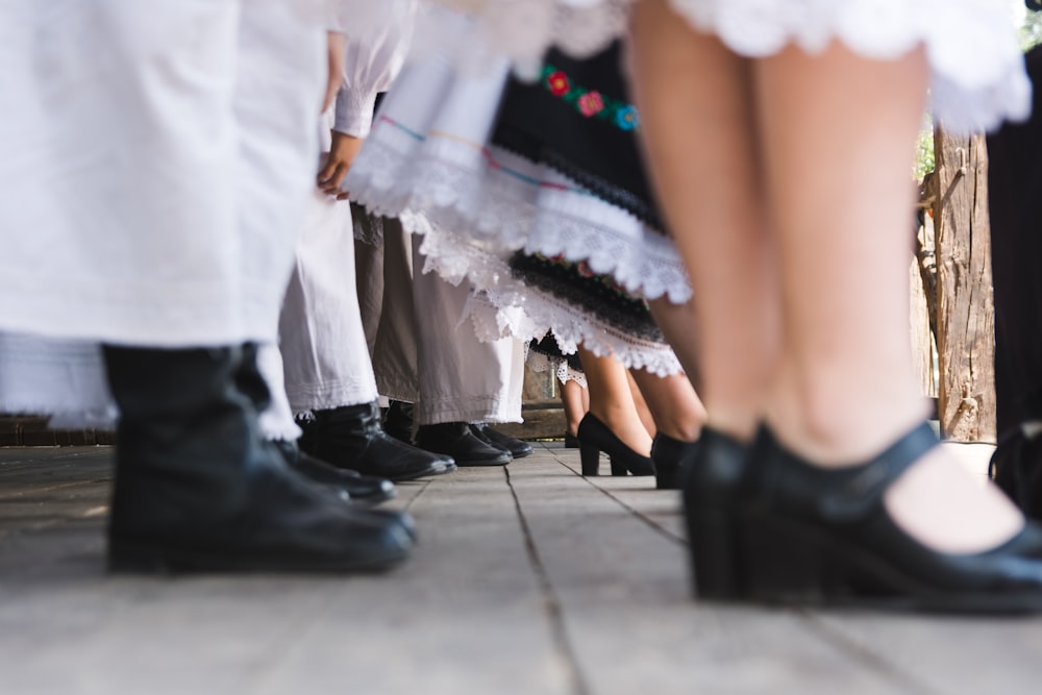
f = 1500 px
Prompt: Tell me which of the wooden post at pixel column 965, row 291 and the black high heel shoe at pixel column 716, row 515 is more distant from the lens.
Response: wooden post

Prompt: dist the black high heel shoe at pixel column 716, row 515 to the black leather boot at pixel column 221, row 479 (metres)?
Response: 0.44

